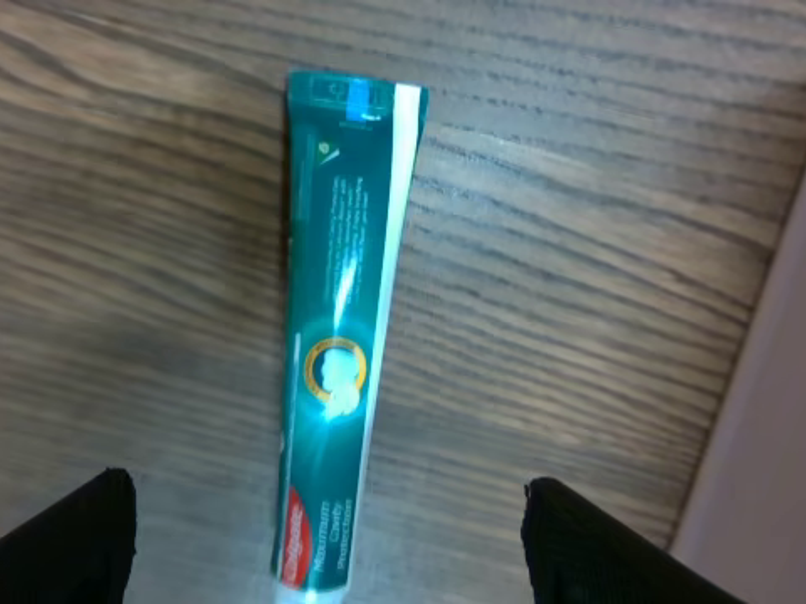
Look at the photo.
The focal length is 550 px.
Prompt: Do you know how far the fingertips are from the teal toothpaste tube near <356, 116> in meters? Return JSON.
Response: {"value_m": 0.085}

